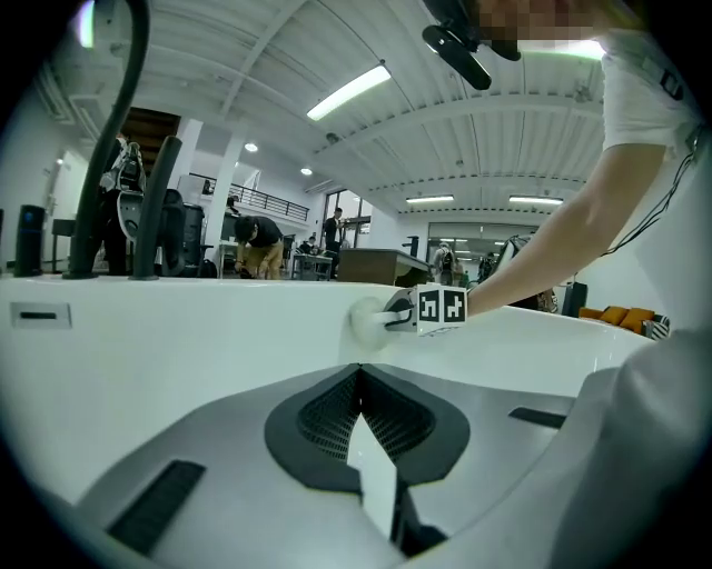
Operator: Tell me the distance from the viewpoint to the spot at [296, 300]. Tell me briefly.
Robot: 28 centimeters, roughly.
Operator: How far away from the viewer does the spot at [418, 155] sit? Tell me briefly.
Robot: Estimated at 249 centimeters.
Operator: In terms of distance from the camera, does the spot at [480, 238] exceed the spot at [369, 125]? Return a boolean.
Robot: True
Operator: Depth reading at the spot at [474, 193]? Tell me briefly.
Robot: Around 328 centimeters.
